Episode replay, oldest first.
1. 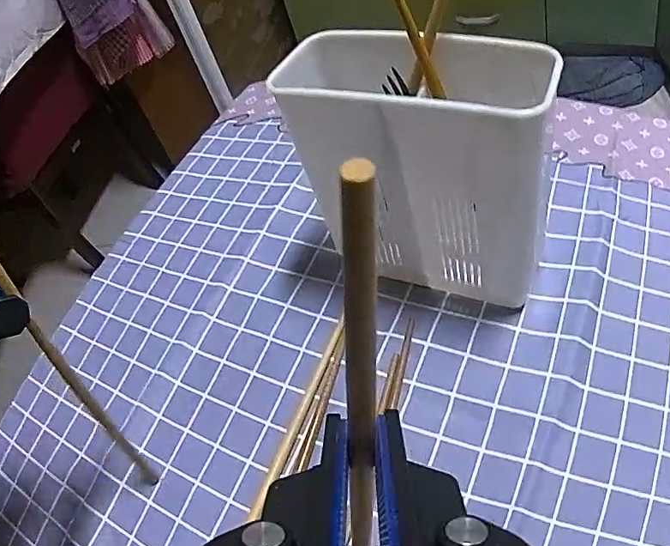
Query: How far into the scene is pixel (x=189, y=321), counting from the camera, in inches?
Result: The camera is 15.3 in from pixel (x=189, y=321).
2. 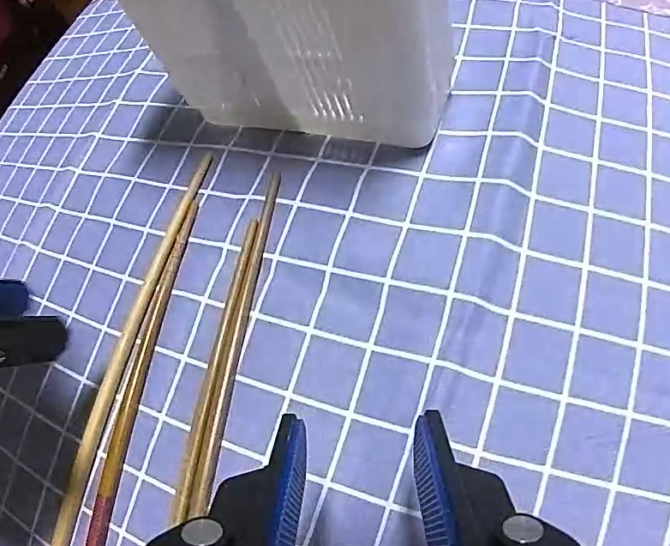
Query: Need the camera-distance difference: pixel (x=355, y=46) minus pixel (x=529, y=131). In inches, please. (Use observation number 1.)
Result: Roughly 2.9 in farther from the camera.
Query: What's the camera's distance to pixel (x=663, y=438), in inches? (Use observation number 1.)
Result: Approximately 9.8 in.
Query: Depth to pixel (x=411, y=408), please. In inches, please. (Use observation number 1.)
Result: Its depth is about 12.0 in.
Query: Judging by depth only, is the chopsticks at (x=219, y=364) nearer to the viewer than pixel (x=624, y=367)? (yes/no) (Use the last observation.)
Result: No.
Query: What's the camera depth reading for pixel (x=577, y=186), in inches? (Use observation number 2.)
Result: Maybe 8.3 in.
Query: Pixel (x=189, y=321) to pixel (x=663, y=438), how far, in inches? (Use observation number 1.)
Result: The distance is about 13.2 in.
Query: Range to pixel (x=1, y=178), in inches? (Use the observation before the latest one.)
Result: 47.2 in from the camera.
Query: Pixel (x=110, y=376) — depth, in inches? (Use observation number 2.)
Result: About 8.8 in.
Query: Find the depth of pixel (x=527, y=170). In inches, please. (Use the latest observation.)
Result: The depth is 8.7 in.
